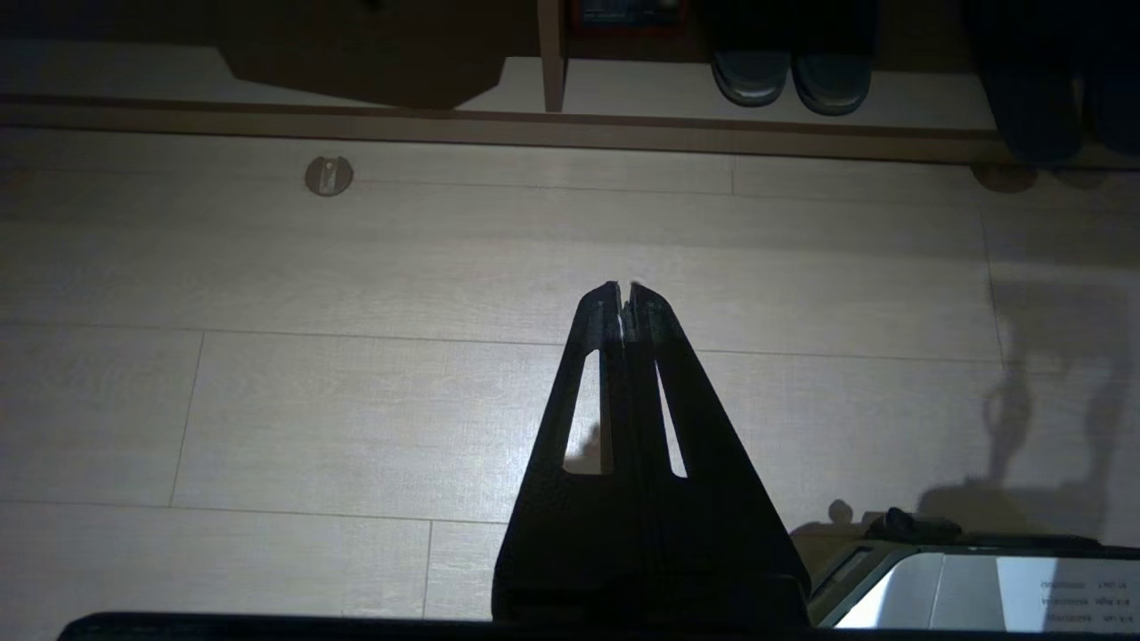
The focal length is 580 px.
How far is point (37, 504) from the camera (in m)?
0.636
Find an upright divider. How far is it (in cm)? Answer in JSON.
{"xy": [552, 53], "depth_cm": 57.0}
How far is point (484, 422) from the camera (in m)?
0.646
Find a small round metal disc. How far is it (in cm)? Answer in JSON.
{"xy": [328, 175], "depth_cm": 71.8}
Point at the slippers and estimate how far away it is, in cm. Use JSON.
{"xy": [1060, 108], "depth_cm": 63.4}
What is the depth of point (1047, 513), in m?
0.627
